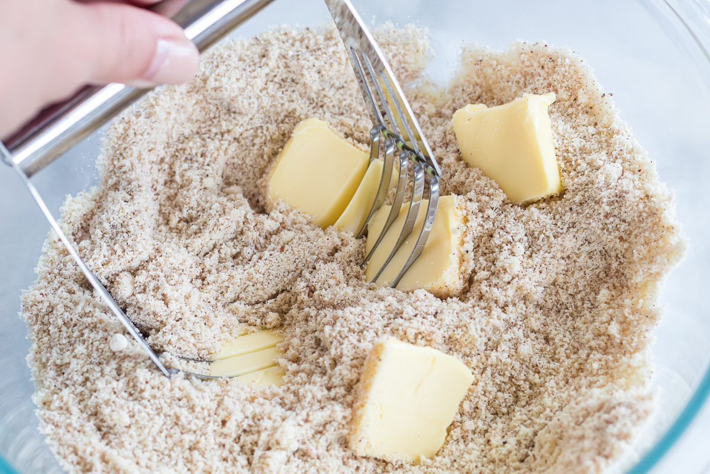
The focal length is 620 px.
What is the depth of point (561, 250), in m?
0.187
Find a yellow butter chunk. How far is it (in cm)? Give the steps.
Location: (405, 401)
Opposite edges: (368, 455), (439, 351)
Apparent size = √((439 - 368)² + (455 - 351)²) = 126 px
Actual size ≈ 3.3 cm
Depth = focal length · actual size / apparent size = 620 · 3.3 / 126 = 16.2 cm
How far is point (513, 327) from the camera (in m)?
0.182
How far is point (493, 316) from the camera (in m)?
0.179
